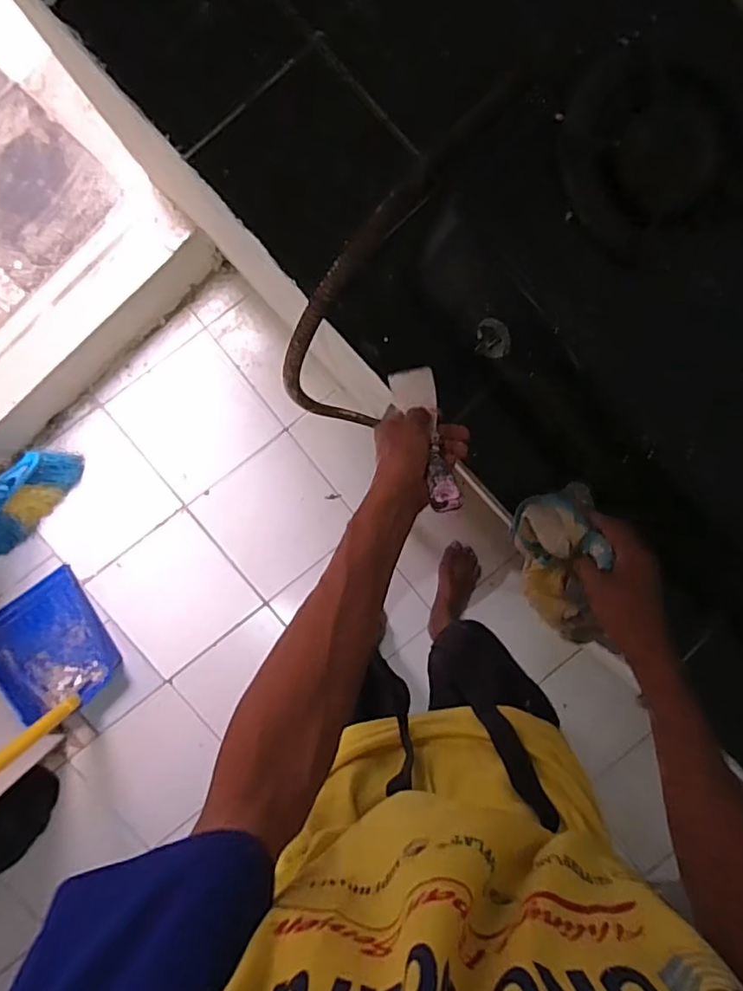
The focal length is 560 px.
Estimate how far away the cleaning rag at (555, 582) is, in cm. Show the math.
Endpoints: (576, 482), (611, 650)
Physical span ≈ 17.8 cm
Apparent span = √((611 - 576)² + (650 - 482)²) = 172 px
Depth = focal length · physical span / apparent span = 560 · 17.8 / 172 = 58.0 cm
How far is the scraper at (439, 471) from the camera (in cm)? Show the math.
Endpoints: (408, 370), (447, 512)
Physical span ≈ 14.9 cm
Apparent span = √((447 - 408)² + (512 - 370)²) = 147 px
Depth = focal length · physical span / apparent span = 560 · 14.9 / 147 = 56.8 cm
